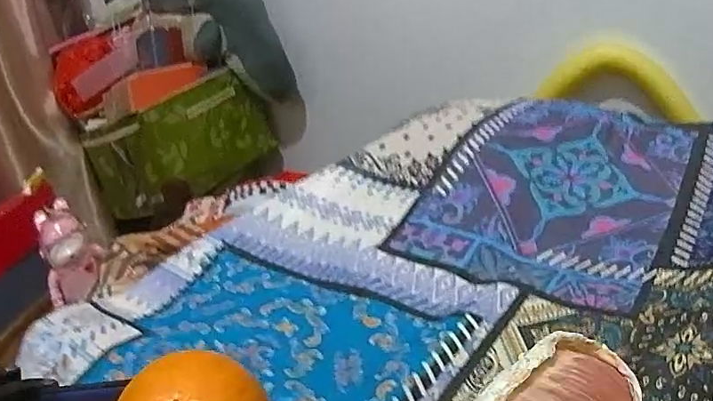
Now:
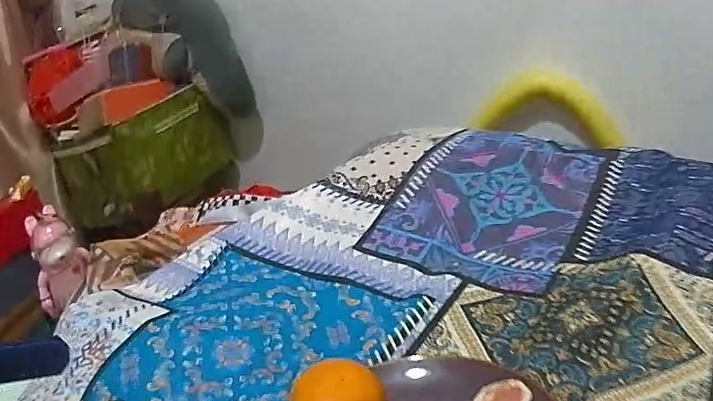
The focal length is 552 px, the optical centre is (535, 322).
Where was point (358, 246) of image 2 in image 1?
[384, 246]
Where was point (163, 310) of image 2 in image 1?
[133, 332]
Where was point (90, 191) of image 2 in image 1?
[121, 181]
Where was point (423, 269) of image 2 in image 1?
[468, 277]
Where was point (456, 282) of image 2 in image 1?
[512, 293]
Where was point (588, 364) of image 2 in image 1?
out of view
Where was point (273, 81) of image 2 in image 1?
[314, 61]
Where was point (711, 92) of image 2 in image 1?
out of view
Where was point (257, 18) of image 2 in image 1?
out of view
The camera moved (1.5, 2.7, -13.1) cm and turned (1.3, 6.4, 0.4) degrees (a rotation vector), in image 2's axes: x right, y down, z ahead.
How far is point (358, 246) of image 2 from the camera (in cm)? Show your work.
In image 1: (384, 246)
Lens distortion: too large to triangulate
Depth ≈ 51.9 cm
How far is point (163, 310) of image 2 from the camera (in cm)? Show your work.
In image 1: (133, 332)
Lens distortion: too large to triangulate
Depth ≈ 41.5 cm
